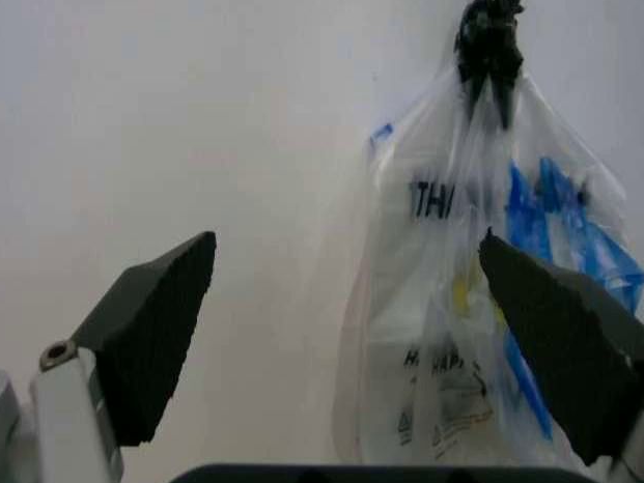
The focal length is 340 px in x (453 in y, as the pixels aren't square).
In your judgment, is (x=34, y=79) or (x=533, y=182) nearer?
(x=34, y=79)

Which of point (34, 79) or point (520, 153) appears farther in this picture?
point (520, 153)

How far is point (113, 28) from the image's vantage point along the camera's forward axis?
0.344 meters

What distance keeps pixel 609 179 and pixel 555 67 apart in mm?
131

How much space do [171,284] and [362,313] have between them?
0.280 metres

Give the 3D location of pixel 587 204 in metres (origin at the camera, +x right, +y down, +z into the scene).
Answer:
(0.307, -0.032, 0.388)

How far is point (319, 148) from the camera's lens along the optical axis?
399 millimetres

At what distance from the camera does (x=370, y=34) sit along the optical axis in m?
0.391

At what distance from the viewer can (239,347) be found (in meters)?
0.414

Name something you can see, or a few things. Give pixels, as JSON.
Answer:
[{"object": "bag", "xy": [486, 303]}]

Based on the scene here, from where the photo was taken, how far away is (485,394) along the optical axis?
434 millimetres

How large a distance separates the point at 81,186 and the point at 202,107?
146mm

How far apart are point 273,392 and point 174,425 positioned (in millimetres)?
125

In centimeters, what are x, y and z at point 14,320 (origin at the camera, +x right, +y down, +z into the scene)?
(-34.2, 6.6, 36.5)

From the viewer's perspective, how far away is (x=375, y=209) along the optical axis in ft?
1.101

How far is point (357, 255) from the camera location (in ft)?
1.389

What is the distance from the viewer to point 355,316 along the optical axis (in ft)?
1.162
